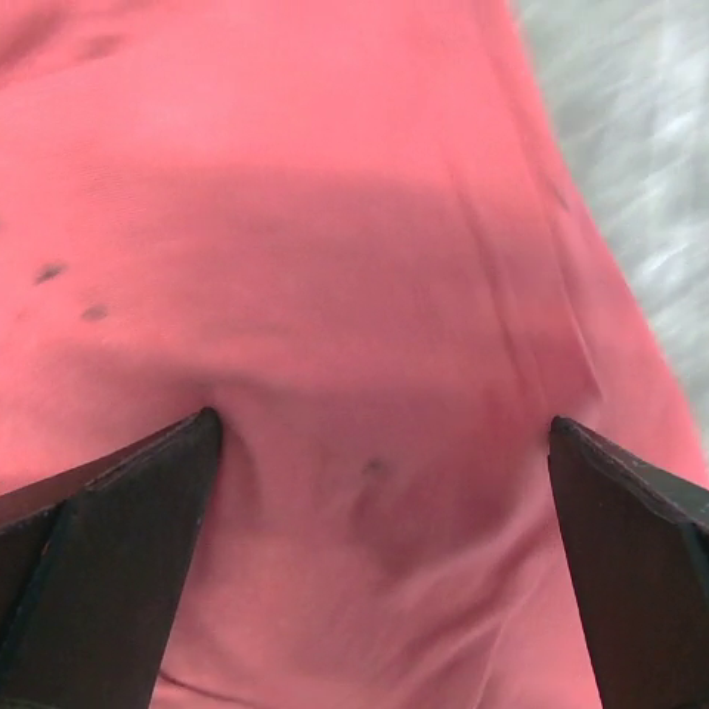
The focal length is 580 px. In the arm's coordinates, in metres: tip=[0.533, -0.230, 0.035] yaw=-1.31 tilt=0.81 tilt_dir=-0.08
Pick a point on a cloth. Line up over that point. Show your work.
Cloth: pixel (299, 217)
Where the gripper would land: (372, 419)
Offset right in the image: about -0.019 m
Offset up in the image: about 0.054 m
Image right, in the arm's axes = (cos(yaw), sin(yaw)) = (cos(-1.31), sin(-1.31)) = (0.258, -0.966)
Image up, in the arm's axes = (-sin(yaw), cos(yaw)) = (0.966, 0.258)
Move = offset right * image right + offset up * image up = -0.019 * (0.258, -0.966) + 0.054 * (0.966, 0.258) = (0.047, 0.032) m
Target = tip + move = (0.533, -0.230) + (0.047, 0.032) = (0.580, -0.198) m
Length of the move = sqrt(0.047^2 + 0.032^2) = 0.057 m
Lined up before moving (within 0.02 m)? 0.057 >= 0.02, so no
